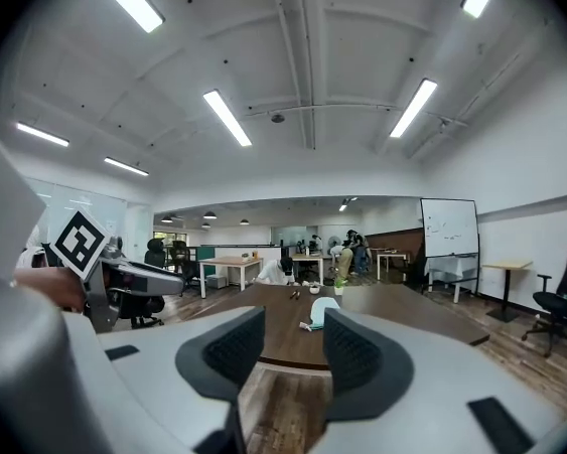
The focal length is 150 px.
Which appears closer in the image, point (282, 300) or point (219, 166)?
point (282, 300)

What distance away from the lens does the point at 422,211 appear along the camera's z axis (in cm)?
171.8

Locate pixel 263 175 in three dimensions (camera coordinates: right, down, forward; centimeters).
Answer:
(-49.6, -125.0, 361.7)

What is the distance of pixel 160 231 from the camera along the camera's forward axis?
501.0 cm

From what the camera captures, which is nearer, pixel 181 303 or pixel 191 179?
pixel 181 303

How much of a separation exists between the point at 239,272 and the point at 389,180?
4168 mm

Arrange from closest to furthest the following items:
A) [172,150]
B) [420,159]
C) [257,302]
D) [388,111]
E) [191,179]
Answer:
[257,302] → [388,111] → [420,159] → [172,150] → [191,179]

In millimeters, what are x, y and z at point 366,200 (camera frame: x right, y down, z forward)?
(2881, -946, 4876)

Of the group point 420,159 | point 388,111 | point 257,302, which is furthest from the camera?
point 420,159

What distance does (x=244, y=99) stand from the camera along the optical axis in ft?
7.34

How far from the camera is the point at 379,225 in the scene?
465.9cm

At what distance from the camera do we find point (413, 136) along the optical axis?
7.629 feet

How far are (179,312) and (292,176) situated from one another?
3.46 m

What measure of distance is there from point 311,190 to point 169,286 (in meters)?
3.38

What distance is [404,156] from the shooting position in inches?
115.67

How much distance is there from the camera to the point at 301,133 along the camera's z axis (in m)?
3.12

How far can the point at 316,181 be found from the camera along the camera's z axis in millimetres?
3346

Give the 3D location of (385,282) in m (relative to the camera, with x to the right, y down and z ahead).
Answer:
(2.485, 1.351, 3.133)

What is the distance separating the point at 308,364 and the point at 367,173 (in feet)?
12.22

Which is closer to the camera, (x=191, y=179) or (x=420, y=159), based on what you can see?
(x=420, y=159)

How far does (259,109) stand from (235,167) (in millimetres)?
1653

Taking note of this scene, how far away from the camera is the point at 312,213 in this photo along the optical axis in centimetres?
502.1

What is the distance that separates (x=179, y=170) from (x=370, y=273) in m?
6.79
